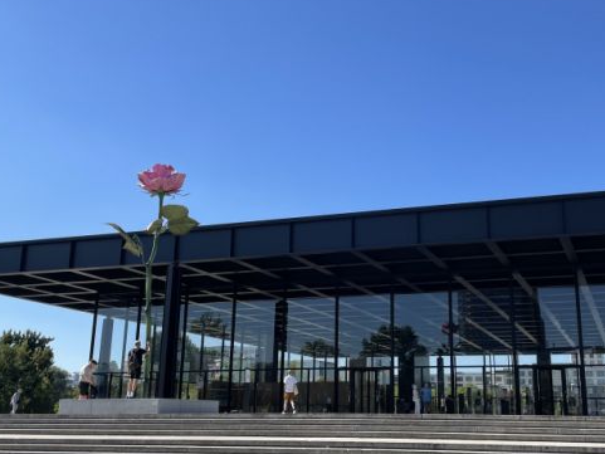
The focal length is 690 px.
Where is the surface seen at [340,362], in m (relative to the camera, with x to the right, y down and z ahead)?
(1.54, 5.46, 27.75)

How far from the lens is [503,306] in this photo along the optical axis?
28.7 meters

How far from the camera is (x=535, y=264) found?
81.3ft

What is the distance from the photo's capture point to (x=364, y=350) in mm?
27804

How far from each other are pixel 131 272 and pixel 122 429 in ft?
35.4

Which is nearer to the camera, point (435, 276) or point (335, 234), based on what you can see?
point (335, 234)

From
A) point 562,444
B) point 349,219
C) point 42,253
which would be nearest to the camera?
point 562,444

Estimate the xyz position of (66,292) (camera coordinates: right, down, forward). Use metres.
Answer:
(-10.55, 2.94, 31.85)

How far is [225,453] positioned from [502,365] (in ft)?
45.8

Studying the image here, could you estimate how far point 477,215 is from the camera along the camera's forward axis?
2078 centimetres

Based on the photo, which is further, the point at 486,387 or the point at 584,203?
the point at 486,387

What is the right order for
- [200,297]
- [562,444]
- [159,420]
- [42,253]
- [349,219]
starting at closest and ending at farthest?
[562,444]
[159,420]
[349,219]
[42,253]
[200,297]

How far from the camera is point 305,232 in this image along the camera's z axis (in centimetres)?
2301

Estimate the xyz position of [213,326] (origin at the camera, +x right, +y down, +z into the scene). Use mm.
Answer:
(-3984, 4488, 31563)

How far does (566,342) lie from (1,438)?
1925cm

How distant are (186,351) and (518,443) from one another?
2000 cm

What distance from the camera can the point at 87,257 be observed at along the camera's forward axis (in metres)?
25.9

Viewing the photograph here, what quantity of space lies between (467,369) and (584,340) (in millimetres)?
5171

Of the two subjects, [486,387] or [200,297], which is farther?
[200,297]

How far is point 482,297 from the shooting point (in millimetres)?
27994

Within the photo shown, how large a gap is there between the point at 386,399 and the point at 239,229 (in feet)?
29.1

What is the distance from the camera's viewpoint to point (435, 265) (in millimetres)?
25329

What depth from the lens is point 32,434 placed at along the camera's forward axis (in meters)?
17.5
